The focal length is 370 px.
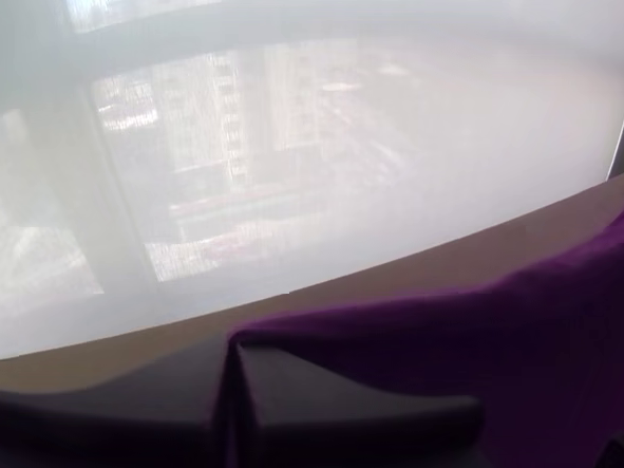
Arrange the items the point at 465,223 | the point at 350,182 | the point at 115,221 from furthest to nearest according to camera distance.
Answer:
1. the point at 465,223
2. the point at 350,182
3. the point at 115,221

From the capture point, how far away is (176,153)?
0.383 m

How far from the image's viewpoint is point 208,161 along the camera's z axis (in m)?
0.405

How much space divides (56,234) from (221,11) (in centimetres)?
32.1

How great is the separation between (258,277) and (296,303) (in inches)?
11.55

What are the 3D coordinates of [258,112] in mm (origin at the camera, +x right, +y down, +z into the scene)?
(-57, -139, 397)

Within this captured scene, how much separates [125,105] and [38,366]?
0.874 ft

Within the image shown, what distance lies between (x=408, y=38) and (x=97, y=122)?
390mm

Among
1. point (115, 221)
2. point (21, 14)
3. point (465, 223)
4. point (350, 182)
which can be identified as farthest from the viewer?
point (465, 223)

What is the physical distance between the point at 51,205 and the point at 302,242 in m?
0.348

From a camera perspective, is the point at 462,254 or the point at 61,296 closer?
the point at 462,254

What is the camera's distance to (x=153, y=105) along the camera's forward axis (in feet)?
1.108

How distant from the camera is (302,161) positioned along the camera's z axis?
1.510 ft

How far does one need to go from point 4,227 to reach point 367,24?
50.3 cm

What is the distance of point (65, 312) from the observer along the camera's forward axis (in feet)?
1.405

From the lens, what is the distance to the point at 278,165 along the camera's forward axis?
1.475 feet

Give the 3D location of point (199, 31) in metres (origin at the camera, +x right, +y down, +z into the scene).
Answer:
(-0.103, -0.208, 0.316)

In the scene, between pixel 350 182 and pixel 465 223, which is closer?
pixel 350 182

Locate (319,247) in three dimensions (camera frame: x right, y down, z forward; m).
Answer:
(0.012, 0.021, 0.557)

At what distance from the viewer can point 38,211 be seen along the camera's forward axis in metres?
0.333

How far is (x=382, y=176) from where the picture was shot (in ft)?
1.745

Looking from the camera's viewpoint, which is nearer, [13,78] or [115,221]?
[13,78]

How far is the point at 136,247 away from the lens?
16.74 inches
